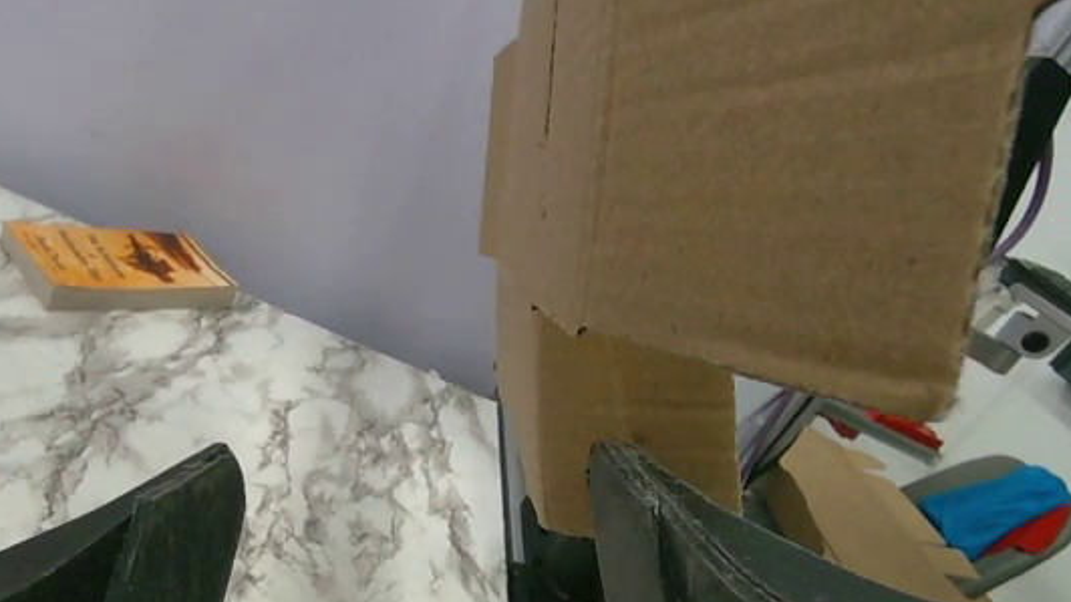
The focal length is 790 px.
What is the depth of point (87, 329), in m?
0.632
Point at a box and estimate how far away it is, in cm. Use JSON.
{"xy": [828, 496], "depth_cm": 96.0}
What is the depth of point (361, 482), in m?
0.633
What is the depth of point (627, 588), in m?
0.120
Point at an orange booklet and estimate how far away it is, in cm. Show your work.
Position in the image: (79, 268)
Opposite edges: (17, 264), (226, 275)
Apparent span = √((226 - 17)² + (275 - 264)²) = 209 px
True span ≈ 18.1 cm
Distance = focal length · true span / apparent span = 790 · 18.1 / 209 = 68.4 cm
